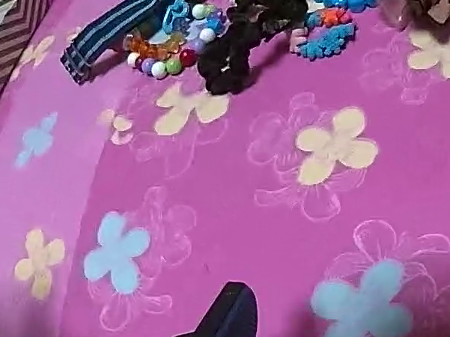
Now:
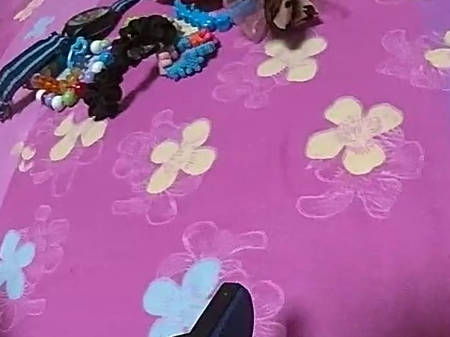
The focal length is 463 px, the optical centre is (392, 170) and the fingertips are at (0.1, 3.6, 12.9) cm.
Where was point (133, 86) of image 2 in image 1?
[258, 61]
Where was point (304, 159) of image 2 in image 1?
out of view
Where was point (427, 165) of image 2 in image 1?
out of view
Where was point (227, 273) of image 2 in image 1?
[411, 277]
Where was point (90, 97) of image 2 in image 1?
[208, 69]
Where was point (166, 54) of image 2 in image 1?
[300, 31]
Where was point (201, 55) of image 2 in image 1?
[342, 36]
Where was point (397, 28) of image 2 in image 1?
out of view
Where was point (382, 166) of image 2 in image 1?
out of view
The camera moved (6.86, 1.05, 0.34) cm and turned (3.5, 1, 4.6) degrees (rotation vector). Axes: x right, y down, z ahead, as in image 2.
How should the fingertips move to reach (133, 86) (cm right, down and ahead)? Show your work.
Same point in image 1: (258, 61)
Lens distortion: too large to triangulate
Depth ≈ 23.5 cm
Right of the camera ≈ -15.0 cm
Down from the camera ≈ -4.9 cm
Offset = (right, down, depth) - fingertips = (-15.0, -4.9, 23.5) - (0.1, 3.6, 12.9) = (-15.1, -8.5, 10.6) cm
Between the fingers? no
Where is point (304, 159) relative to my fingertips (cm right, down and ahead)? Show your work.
Same point in image 1: out of view, so can't triangulate
Depth ≈ 18.9 cm
Right of the camera = (x - centre x) * depth / focal length = (304 - 392) * 18.9 / 463 = -3.6 cm
Down from the camera = (y - centre y) * depth / focal length = (159 - 170) * 18.9 / 463 = -0.4 cm
Offset = (right, down, depth) - fingertips = (-3.6, -0.4, 18.9) - (0.1, 3.6, 12.9) = (-3.7, -4.0, 6.0) cm
Between the fingers? no
